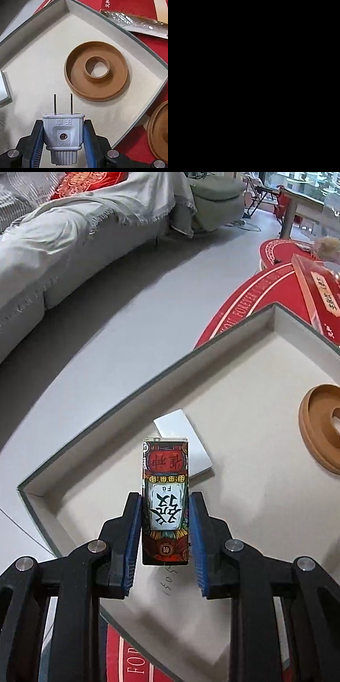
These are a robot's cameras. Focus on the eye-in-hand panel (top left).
Now determine: point (1, 11) or the white block at (0, 87), which is farther from the camera? -> Point (1, 11).
Which is farther away in this picture, point (62, 119) or point (14, 68)? -> Point (14, 68).
What is the distance between the camera and point (57, 90)? A rough figure will do. -> Roughly 202 mm.
Looking at this photo, what's the depth of the white two-pin plug adapter at (63, 134)? A rough figure will do. -> Roughly 109 mm.
Depth of point (44, 93) from the viewer? A rough figure will do. -> Roughly 201 mm.
What is the depth value of point (119, 0)? A rough figure will do. -> Roughly 234 mm.
what is distance of point (154, 105) to the camera
A rough figure will do. -> Roughly 195 mm.
